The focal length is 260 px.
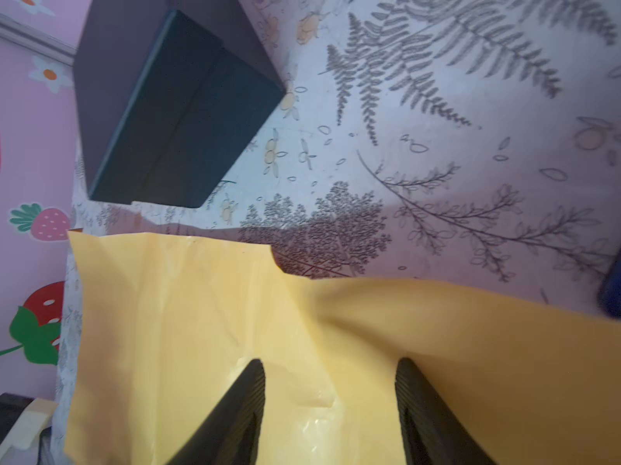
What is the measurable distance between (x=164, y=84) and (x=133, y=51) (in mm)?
22

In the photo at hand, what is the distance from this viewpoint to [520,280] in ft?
0.304

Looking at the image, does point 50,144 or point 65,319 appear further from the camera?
point 50,144

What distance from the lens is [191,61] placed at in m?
0.138

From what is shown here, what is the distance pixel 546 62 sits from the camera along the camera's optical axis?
9.0 cm

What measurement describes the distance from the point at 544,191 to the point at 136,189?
233 millimetres

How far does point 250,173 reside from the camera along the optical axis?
200mm

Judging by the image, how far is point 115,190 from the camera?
0.614ft

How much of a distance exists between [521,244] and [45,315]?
808mm

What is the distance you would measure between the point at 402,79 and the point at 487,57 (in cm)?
3.7

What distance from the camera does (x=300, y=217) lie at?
0.166m

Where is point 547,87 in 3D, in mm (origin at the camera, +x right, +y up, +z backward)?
(89, 51, -89)

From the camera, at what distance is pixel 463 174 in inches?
4.20

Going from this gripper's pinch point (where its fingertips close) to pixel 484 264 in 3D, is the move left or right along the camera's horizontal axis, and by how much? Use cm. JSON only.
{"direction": "right", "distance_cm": 6.4}

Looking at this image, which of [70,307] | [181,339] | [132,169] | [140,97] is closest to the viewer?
[140,97]

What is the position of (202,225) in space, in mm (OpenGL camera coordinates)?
(-93, 6, -239)

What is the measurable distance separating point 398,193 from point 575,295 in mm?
74

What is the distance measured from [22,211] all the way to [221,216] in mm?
585

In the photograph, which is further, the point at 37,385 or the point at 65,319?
the point at 37,385

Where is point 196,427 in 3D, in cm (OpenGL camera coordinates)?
(-9.0, -14.8, -22.2)

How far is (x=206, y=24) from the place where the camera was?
132 millimetres

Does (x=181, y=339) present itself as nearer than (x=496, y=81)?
No

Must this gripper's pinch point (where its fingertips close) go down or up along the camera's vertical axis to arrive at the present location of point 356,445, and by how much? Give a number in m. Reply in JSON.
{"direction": "down", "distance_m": 0.050}

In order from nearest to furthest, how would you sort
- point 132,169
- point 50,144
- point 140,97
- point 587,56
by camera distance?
point 587,56, point 140,97, point 132,169, point 50,144

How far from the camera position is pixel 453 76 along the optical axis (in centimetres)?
11.0

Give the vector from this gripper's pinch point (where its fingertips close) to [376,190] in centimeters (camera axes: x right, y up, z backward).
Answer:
(2.8, 6.9, -3.8)

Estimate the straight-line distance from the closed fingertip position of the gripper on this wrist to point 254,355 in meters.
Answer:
0.098
